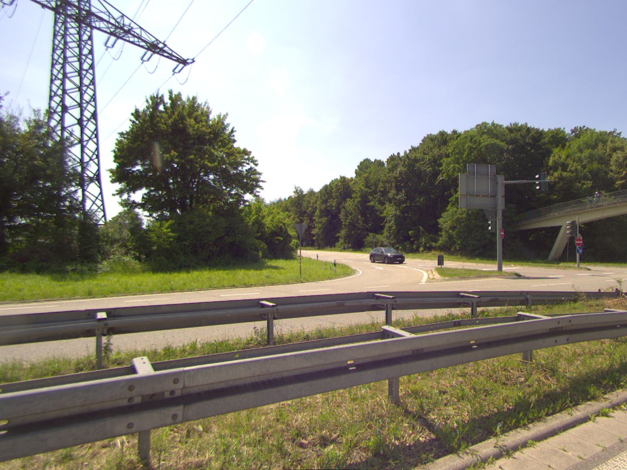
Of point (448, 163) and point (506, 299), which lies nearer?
point (506, 299)

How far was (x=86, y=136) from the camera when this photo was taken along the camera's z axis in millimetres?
27439

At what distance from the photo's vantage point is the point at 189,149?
2510 centimetres

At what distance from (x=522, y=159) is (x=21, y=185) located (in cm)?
5669

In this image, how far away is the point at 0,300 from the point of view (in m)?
11.8

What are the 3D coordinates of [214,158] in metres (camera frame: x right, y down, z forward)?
(-6.55, -4.92, 26.07)

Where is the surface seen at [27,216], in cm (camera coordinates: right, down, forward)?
(-1508, -94, 2109)

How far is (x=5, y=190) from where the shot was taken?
20.0 m

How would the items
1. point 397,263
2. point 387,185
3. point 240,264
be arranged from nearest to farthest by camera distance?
point 240,264 < point 397,263 < point 387,185

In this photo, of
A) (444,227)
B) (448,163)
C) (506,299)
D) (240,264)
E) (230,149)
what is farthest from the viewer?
(444,227)

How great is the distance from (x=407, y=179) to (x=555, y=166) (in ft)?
73.1

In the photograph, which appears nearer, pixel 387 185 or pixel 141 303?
pixel 141 303

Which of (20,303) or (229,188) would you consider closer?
(20,303)

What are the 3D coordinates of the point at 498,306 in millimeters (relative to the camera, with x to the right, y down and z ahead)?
(4014, 1480, 8192)

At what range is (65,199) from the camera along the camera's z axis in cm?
2284

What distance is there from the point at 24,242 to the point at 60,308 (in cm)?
1221

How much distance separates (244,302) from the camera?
10584 millimetres

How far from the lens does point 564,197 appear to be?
1962 inches

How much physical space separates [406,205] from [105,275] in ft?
183

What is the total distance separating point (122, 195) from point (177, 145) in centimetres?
603

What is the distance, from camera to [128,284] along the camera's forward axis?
578 inches

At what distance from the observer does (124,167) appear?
89.0 feet

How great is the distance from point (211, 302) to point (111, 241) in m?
14.5
